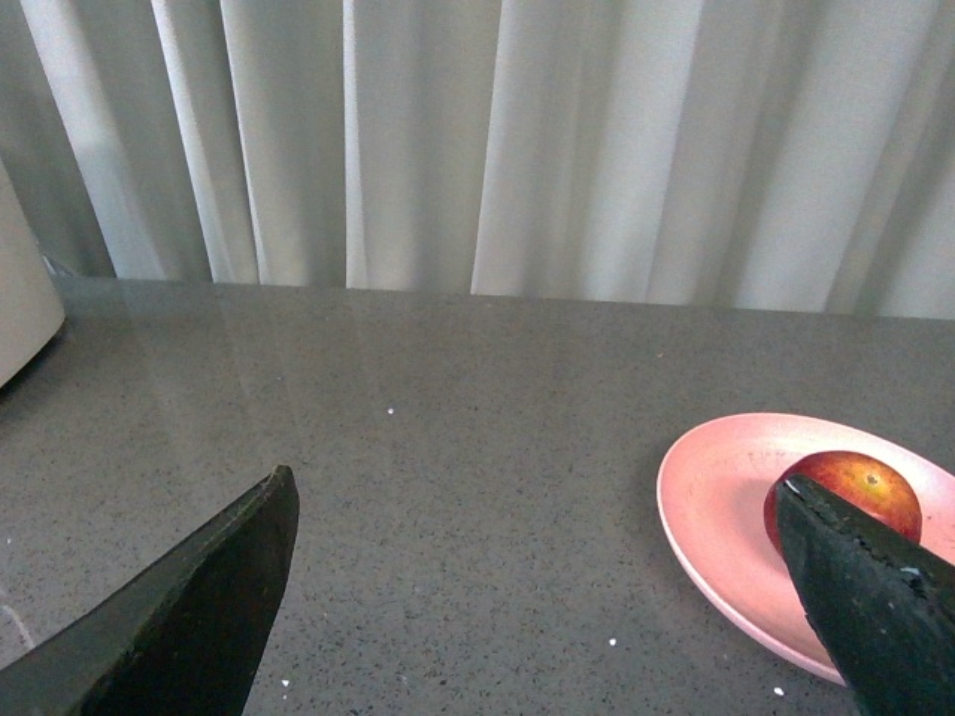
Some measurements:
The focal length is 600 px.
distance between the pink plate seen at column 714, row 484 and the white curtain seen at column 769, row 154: 382 mm
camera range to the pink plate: 441 mm
